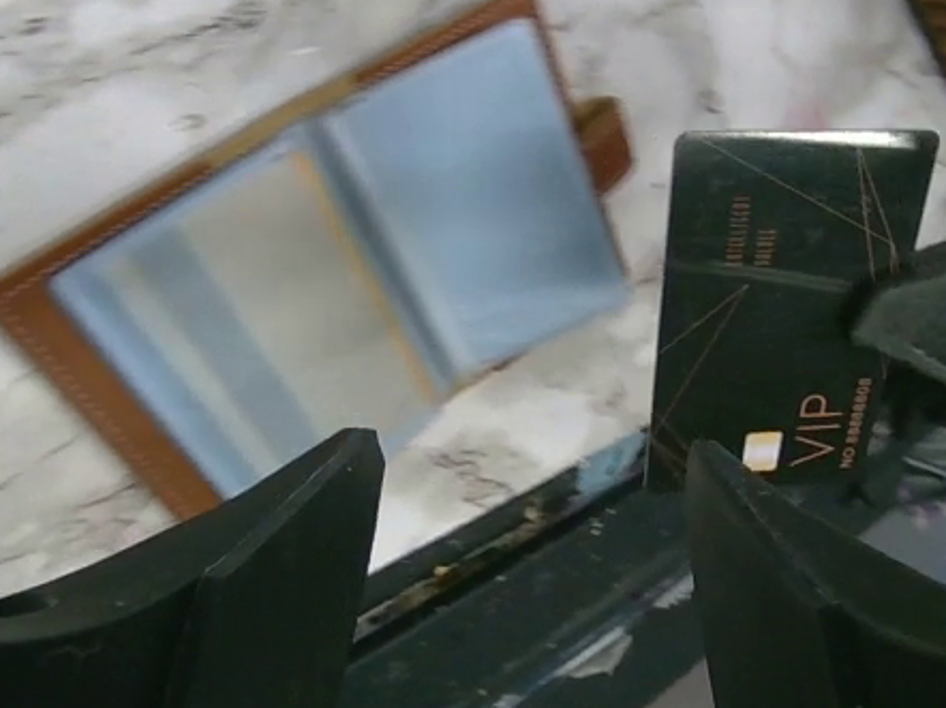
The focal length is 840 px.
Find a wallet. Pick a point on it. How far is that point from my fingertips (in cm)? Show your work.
Where the fingertips would meet: pixel (524, 460), depth ≈ 14.9 cm
Wallet: pixel (399, 227), depth ≈ 23.0 cm
Ahead = object depth − fingertip depth = 23.0 − 14.9 = 8.1 cm
Right of the fingertips ≈ -3.8 cm
Down from the fingertips ≈ -5.4 cm
Distance = √(ahead² + right² + down²) = √(8.1² + (-3.8)² + (-5.4)²) = 10.5 cm
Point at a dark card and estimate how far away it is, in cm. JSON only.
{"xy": [780, 217], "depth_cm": 16.9}
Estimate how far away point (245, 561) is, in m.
0.086
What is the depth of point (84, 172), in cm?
18.7
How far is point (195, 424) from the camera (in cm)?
21.0
